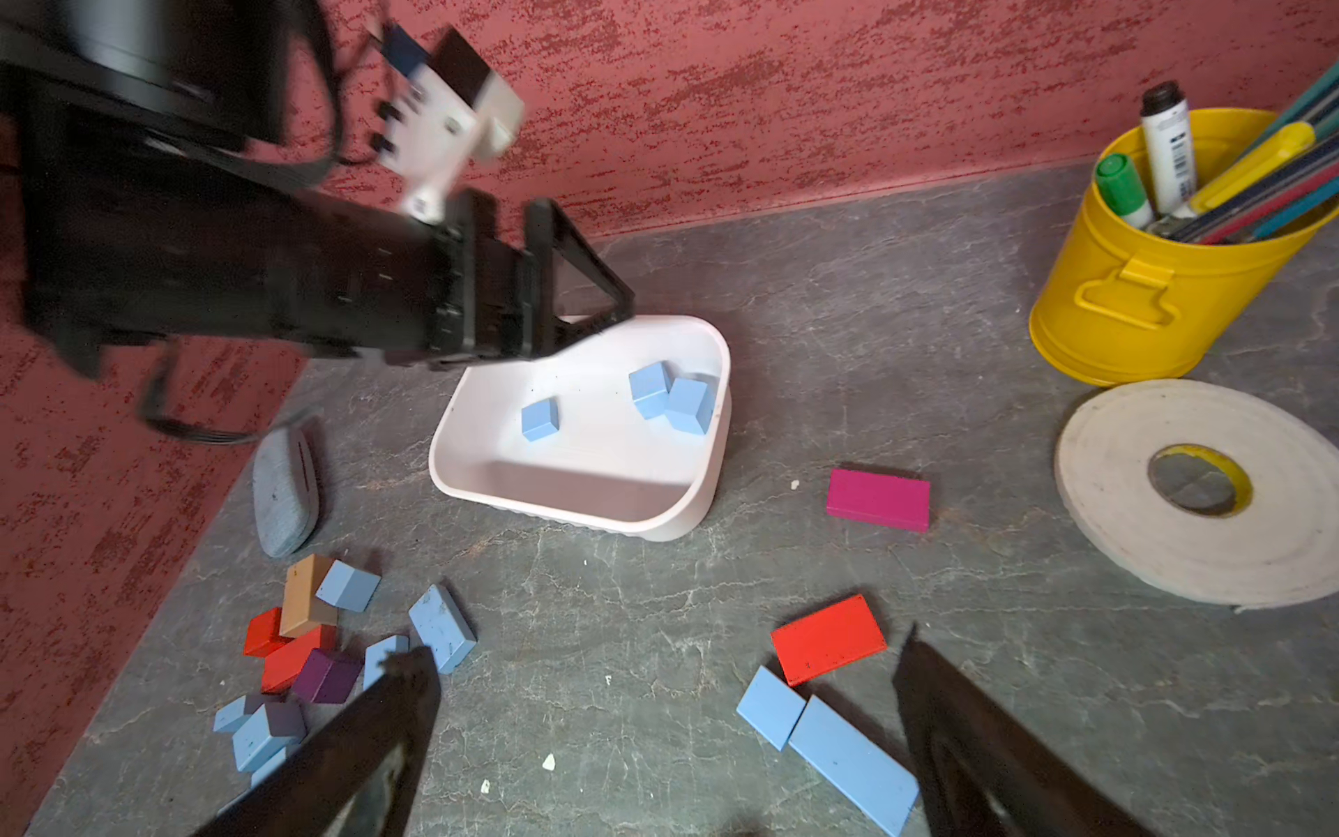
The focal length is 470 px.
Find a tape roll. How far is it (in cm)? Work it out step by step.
Location: (1174, 538)
Edge pixels: (1197, 381), (1197, 600)
Span in pixels = 600 − 381 = 219 px
Real span ≈ 12.2 cm
Depth = focal length × real span ÷ span in pixels = 470 × 12.2 ÷ 219 = 26.2 cm
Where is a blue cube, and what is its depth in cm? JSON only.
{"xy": [541, 413], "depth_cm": 43.5}
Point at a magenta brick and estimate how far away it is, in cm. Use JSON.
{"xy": [872, 498], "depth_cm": 30.8}
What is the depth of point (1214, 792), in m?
0.21
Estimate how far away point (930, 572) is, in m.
0.29
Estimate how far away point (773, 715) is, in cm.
26.9
